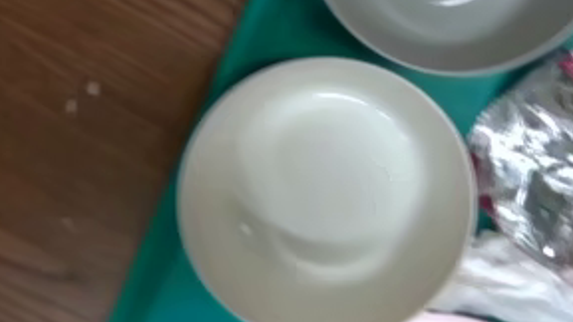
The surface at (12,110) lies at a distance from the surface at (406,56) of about 185 mm.
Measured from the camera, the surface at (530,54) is 248 mm away.
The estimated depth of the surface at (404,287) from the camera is 278 mm.
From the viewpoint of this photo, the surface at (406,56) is 264 mm away.
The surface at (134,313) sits 314 mm from the camera.
